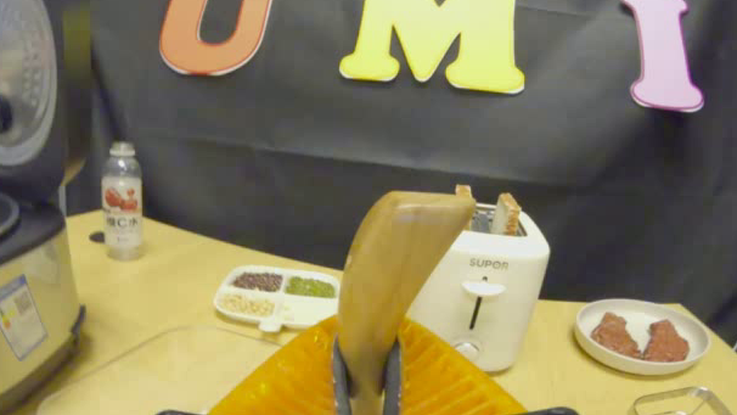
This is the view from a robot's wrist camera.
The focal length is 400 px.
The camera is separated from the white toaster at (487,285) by 0.342 m.
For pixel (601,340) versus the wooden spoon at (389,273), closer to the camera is the wooden spoon at (389,273).
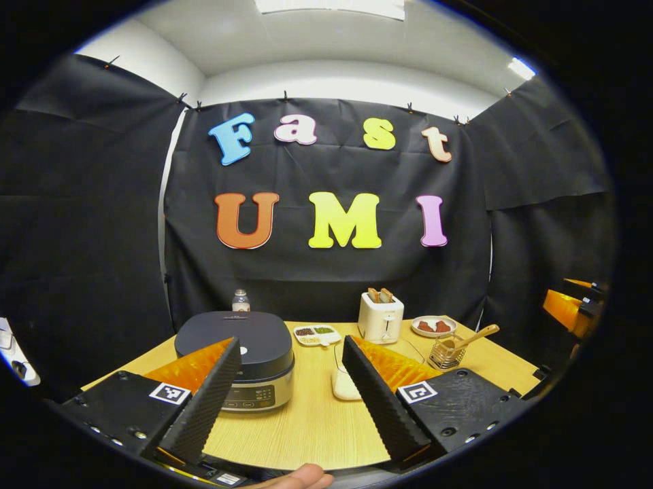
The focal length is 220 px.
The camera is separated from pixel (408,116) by 1.125 m.
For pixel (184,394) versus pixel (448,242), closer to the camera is pixel (184,394).
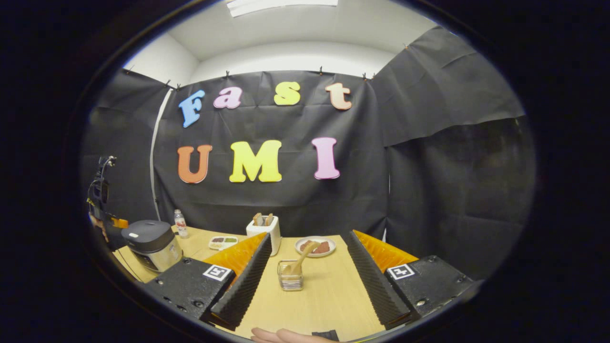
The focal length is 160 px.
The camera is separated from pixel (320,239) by 0.763 m.
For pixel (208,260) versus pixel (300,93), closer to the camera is pixel (208,260).
